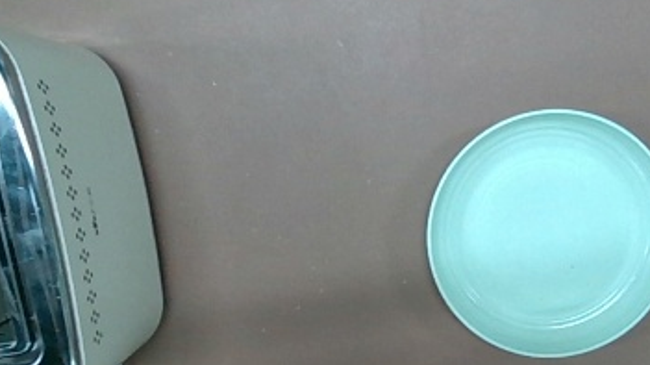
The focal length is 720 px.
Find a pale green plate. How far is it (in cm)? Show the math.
Pixel: (554, 219)
Edge pixels: (552, 110), (552, 356)
Size in the image = 356 - 110 = 246 px
Physical size ~ 19.9 cm
Distance = focal length * physical size / size in the image = 720 * 19.9 / 246 = 58.2 cm
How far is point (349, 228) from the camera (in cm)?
59.2
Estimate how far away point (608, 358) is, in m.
0.60
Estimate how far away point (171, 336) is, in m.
0.60
